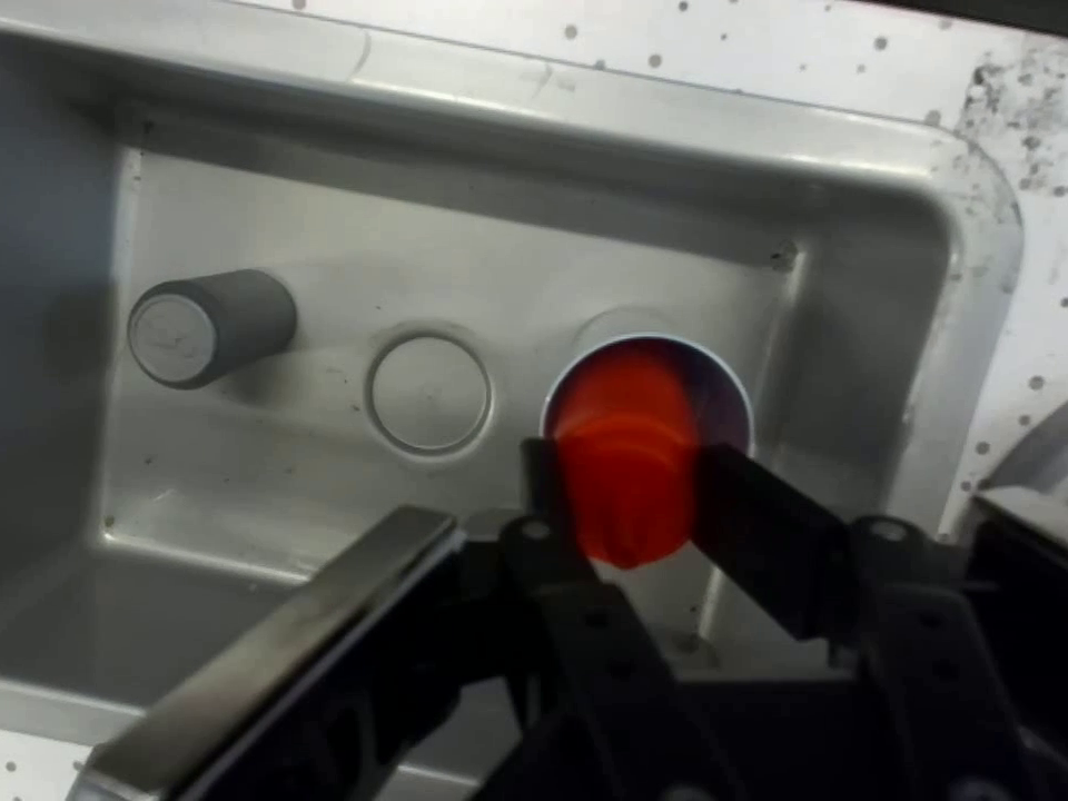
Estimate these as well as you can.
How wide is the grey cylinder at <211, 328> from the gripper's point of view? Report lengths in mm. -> 25 mm
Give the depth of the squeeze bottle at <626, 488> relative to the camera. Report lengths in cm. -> 16.4 cm
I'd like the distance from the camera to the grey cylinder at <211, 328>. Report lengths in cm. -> 20.4 cm
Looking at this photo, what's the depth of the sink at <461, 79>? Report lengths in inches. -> 6.9 in
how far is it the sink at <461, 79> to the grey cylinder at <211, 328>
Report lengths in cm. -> 8.6 cm
